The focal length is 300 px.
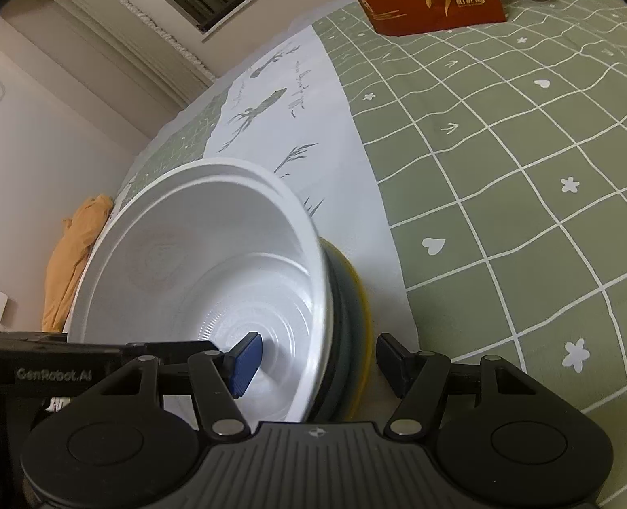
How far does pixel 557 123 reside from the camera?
5.67 inches

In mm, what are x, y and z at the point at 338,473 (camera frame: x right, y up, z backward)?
(4, -37, -41)

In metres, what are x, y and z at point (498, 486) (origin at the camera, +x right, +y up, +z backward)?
(0.031, -0.039, -0.032)

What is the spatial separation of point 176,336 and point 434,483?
16.3 cm

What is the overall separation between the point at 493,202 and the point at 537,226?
3.2cm

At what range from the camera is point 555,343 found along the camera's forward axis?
0.10 meters

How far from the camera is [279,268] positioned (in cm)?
15.1

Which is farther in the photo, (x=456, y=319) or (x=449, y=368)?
(x=456, y=319)

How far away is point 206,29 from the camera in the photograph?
5.225 ft

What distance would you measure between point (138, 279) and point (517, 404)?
17.9cm

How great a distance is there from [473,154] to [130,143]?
6.609ft

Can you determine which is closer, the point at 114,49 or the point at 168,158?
the point at 168,158

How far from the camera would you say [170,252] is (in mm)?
153

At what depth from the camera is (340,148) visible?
27.0 centimetres

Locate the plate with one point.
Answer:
(363, 317)

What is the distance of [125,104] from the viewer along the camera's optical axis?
161.5cm

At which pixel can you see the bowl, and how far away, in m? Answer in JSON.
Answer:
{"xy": [200, 269], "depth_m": 0.162}

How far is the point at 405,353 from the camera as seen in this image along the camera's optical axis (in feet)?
0.34

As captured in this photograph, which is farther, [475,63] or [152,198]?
[475,63]
